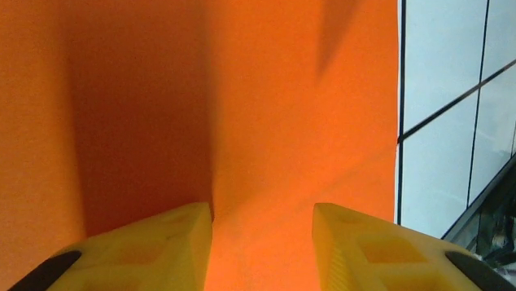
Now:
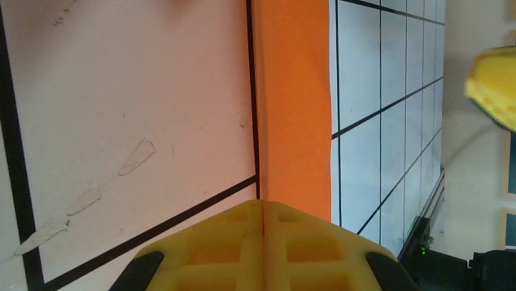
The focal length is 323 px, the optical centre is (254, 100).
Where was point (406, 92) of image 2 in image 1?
out of view
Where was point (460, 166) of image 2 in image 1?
out of view
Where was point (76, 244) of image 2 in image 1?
out of view
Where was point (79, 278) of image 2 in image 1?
out of view
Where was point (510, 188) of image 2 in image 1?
out of view
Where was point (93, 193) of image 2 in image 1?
out of view
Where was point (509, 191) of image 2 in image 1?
out of view
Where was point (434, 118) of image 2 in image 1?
out of view
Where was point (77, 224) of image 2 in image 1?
out of view
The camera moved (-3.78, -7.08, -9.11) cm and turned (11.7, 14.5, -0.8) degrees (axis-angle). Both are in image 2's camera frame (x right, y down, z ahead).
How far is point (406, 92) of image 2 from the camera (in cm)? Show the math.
In image 1: out of view, so can't triangulate
Depth by eye: about 39.9 cm
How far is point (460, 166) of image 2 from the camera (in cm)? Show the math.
In image 1: out of view, so can't triangulate
Depth by eye: about 67.6 cm
